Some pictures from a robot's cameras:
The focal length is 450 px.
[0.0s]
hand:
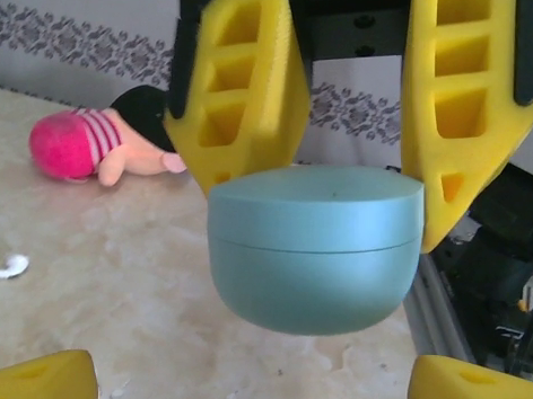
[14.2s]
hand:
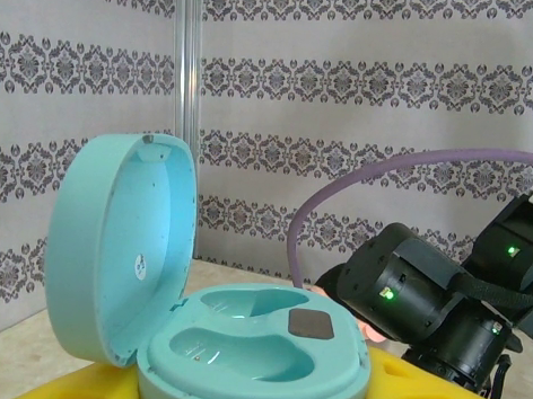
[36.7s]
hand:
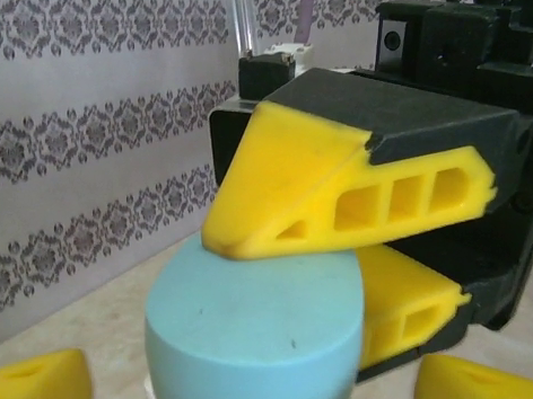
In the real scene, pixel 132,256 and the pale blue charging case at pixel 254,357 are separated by 61.3 cm, point to point.
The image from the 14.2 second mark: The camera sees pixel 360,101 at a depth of 75.5 cm.
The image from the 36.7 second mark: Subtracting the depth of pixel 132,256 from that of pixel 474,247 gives -51.3 cm.
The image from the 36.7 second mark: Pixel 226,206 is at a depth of 9.6 cm.
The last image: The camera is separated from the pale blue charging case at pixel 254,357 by 6.9 cm.
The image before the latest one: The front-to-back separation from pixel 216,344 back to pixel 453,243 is 66.3 cm.
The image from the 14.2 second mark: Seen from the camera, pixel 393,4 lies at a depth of 70.9 cm.
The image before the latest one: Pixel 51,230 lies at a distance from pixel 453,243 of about 76.5 cm.
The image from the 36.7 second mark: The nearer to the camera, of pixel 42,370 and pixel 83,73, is pixel 42,370.
